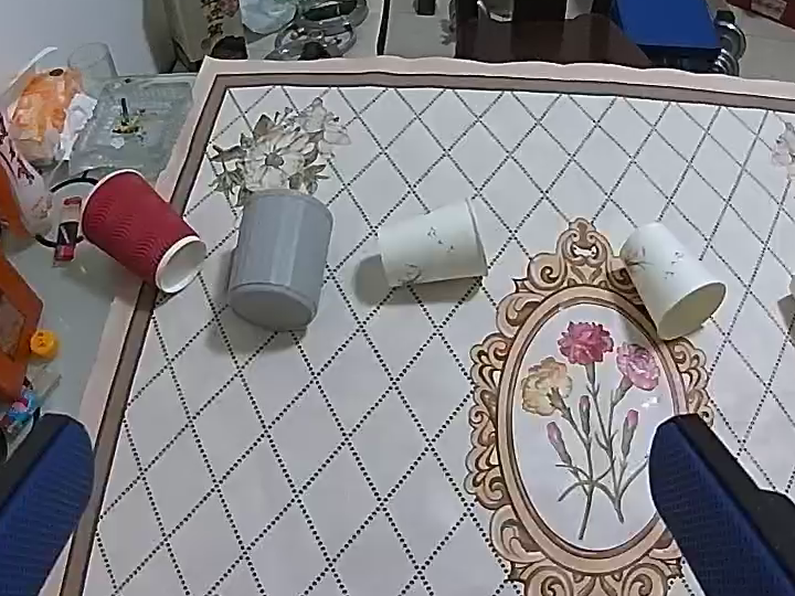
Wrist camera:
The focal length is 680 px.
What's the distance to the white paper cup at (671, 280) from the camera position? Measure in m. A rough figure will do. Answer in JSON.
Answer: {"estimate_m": 0.52}
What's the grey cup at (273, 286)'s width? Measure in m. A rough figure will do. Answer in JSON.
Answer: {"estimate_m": 0.08}
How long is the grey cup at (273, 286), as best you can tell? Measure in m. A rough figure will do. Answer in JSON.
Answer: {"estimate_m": 0.12}
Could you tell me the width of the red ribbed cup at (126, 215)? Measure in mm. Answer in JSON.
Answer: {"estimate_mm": 72}
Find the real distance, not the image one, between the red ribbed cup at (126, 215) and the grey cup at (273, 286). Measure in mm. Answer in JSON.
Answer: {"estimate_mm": 168}
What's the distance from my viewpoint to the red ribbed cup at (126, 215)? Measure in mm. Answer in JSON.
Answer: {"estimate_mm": 599}
